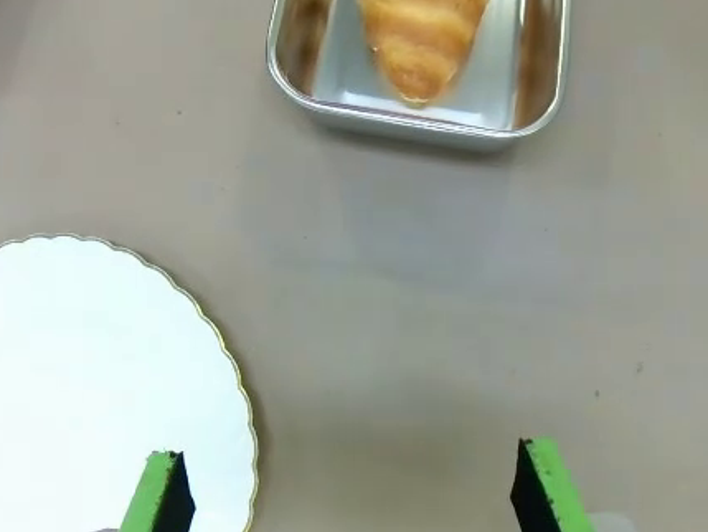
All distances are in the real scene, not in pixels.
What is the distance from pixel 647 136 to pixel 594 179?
42mm

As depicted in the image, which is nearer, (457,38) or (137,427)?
(457,38)

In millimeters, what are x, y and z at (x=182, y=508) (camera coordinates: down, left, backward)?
(55, 39, -125)

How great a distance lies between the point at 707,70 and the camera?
287 mm

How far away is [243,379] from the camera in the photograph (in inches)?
11.37

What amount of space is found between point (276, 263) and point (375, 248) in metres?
0.049

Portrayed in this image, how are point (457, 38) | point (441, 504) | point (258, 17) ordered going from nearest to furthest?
1. point (457, 38)
2. point (441, 504)
3. point (258, 17)

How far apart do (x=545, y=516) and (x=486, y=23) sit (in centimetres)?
25.8

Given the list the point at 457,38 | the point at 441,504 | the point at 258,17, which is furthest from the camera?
the point at 258,17

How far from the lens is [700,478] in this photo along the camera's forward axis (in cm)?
27.2

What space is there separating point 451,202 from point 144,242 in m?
0.158

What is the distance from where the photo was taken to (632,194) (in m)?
0.285

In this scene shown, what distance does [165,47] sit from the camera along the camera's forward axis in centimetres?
30.4

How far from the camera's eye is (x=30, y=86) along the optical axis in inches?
12.13

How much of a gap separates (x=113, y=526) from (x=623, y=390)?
0.279 m

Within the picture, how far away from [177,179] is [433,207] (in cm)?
13.2

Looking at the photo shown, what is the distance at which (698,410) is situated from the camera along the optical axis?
0.901 ft

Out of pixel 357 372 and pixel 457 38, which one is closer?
pixel 457 38

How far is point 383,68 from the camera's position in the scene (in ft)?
0.876

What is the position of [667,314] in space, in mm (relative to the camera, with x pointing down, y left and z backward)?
(23, -163, -280)

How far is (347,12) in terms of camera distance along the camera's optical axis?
0.296m

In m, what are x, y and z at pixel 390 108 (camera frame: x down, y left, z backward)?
(-0.080, -0.019, -0.295)
